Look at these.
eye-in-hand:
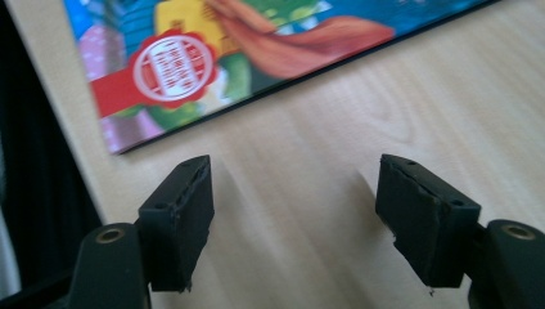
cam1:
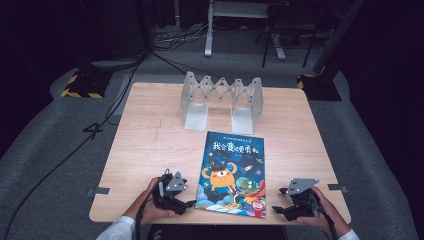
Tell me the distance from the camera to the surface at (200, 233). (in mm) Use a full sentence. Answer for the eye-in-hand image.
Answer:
Measured from the camera, the surface at (200, 233) is 77 millimetres away.
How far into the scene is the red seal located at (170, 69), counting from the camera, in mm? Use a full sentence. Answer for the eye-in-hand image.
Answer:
In camera coordinates, the red seal located at (170, 69) has a depth of 124 millimetres.
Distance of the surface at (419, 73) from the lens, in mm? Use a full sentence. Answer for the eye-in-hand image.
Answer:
The surface at (419, 73) lies at roughly 125 millimetres from the camera.
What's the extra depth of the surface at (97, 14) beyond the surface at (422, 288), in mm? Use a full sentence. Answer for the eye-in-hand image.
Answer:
Subtracting the depth of the surface at (422, 288) from that of the surface at (97, 14) gives 33 millimetres.
